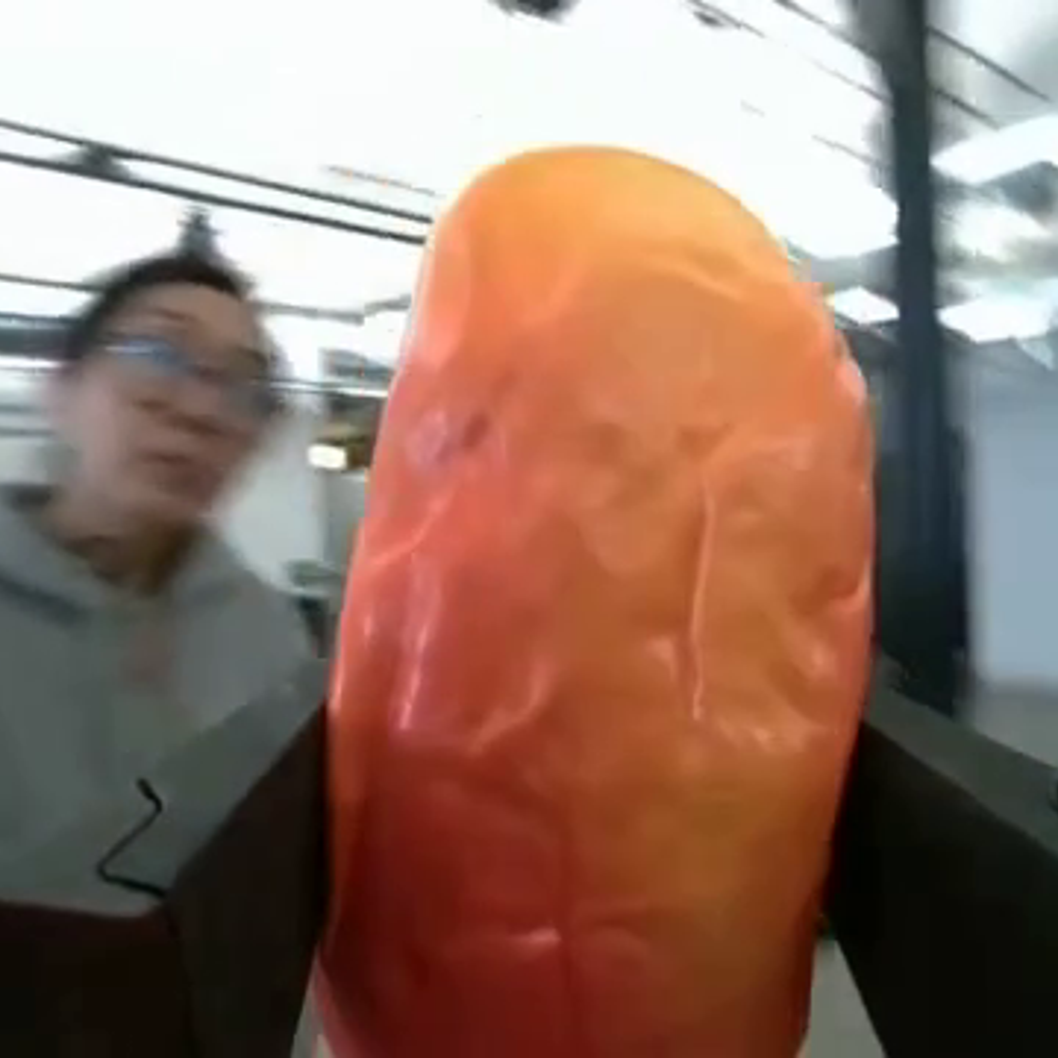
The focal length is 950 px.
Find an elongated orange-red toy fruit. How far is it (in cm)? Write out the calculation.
Location: (598, 671)
Edges: (349, 598), (868, 616)
Size in pixels = sqrt((868 - 349)^2 + (616 - 598)^2) = 519 px
Physical size ≈ 4.9 cm
Depth = focal length * physical size / size in pixels = 950 * 4.9 / 519 = 9.0 cm
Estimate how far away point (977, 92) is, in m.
4.049
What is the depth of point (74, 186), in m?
3.967
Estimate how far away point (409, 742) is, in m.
0.085
